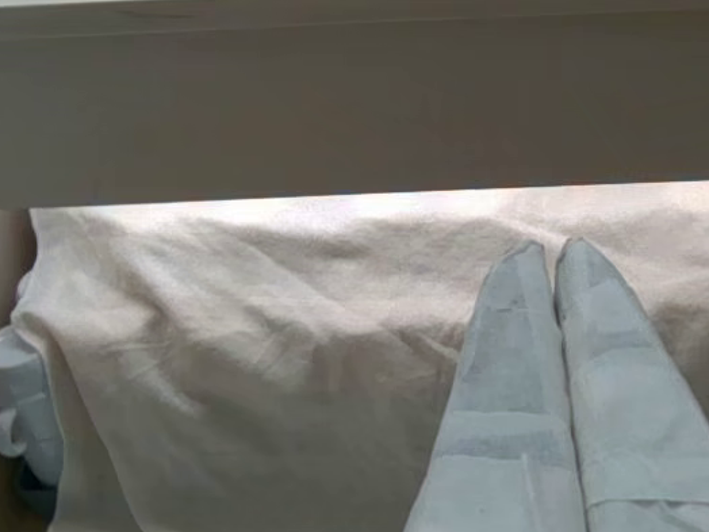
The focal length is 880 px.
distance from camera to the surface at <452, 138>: 0.414 m.
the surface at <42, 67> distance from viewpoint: 0.413 m.
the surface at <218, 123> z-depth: 0.424 m.
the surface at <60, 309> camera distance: 0.736 m.
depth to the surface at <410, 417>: 0.686 m.
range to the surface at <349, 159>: 0.428 m.
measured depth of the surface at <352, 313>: 0.694 m.
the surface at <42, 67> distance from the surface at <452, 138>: 0.182 m.
